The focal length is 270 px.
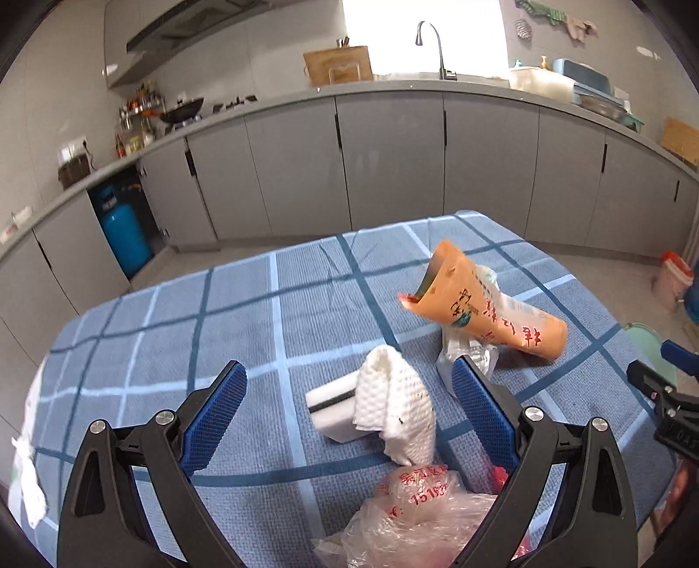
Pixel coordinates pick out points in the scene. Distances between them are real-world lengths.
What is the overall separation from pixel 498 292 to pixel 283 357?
0.206 m

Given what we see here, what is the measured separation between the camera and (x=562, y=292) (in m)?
0.262

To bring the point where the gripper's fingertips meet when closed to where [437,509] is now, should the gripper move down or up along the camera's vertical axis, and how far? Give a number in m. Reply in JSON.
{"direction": "down", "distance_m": 0.080}

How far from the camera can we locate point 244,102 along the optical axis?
1.183 metres

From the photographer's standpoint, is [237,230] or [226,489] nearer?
[226,489]

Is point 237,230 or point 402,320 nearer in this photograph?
point 402,320

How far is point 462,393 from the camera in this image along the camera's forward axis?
9.8 cm

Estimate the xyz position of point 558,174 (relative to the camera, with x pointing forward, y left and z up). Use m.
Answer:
(0.846, -0.945, 0.498)

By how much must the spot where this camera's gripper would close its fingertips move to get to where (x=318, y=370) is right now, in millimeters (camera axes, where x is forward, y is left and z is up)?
(102, 25, -40)

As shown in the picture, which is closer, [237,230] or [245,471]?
[245,471]

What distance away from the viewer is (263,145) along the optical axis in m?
1.065

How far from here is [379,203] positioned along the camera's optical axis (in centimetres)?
115.9

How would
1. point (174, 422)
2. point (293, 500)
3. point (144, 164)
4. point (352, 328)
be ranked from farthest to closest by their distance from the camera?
point (144, 164), point (352, 328), point (293, 500), point (174, 422)

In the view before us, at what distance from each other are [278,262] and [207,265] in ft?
4.188

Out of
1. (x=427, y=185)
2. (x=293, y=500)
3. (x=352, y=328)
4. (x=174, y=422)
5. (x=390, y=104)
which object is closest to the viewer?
(x=174, y=422)

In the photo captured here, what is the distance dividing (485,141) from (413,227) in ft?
2.663

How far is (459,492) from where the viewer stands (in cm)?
11.3

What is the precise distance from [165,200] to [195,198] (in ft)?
0.896

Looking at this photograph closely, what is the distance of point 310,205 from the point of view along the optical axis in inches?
48.40

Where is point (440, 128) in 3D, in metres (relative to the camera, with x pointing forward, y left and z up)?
(0.887, -0.370, 0.624)

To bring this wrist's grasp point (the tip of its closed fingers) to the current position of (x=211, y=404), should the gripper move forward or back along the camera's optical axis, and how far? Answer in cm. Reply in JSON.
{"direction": "back", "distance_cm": 5.4}

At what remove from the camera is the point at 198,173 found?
1.197m

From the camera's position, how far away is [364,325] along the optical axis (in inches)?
10.57

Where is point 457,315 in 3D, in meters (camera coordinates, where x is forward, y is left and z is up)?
(0.175, -0.076, -0.020)

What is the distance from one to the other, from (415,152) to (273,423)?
107.7 centimetres

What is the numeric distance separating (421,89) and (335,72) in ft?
2.060

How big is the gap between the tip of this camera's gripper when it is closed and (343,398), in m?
0.038
